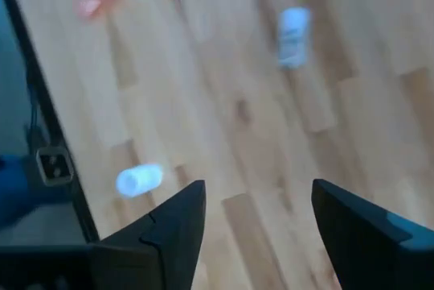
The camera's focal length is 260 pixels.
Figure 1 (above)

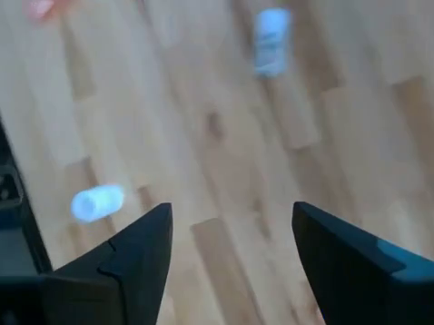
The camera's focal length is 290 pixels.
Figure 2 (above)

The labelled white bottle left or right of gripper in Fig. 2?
Left

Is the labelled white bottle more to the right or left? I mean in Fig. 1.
Left

